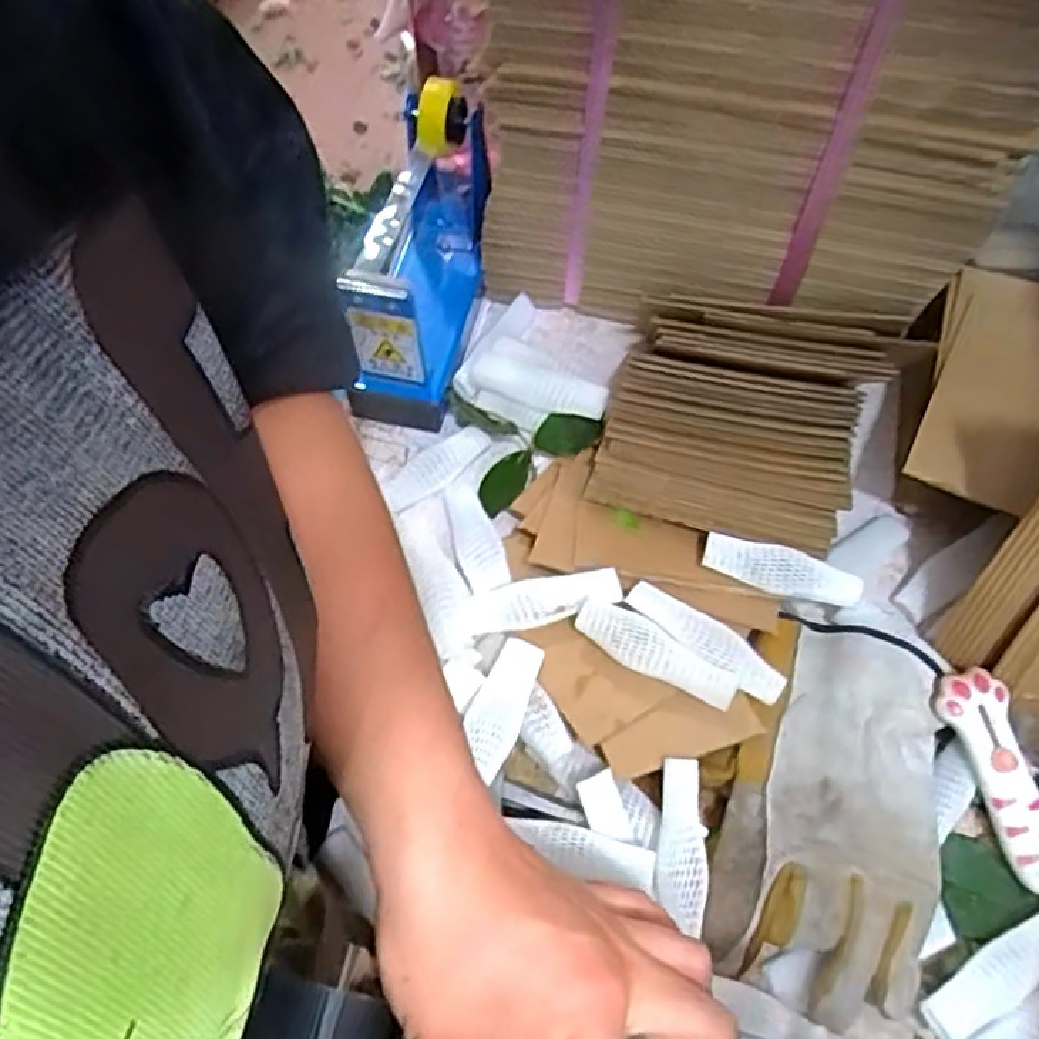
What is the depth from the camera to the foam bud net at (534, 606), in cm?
46.7
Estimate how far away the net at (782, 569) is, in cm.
47.0
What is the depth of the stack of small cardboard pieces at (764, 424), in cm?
51.4
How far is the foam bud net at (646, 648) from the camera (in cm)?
44.1
